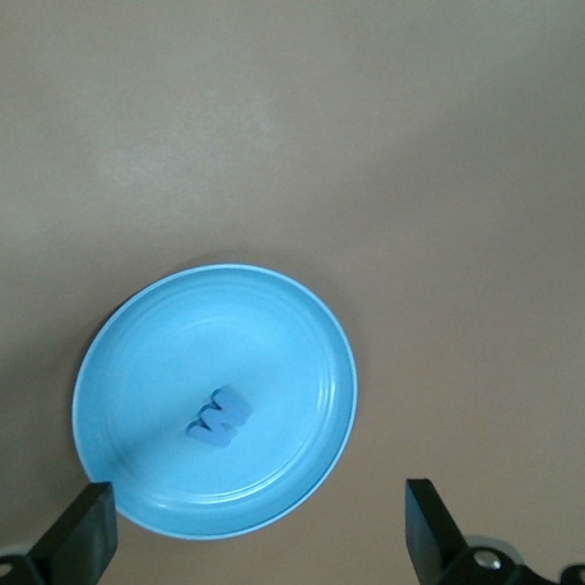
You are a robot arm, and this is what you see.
1. how much further forward from the gripper tips to the blue plate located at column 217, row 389
A. 37.7 cm
B. 19.3 cm
B. 19.3 cm
2. In the photo, does the blue plate appear to the left of the hand?
A. Yes
B. No
A. Yes
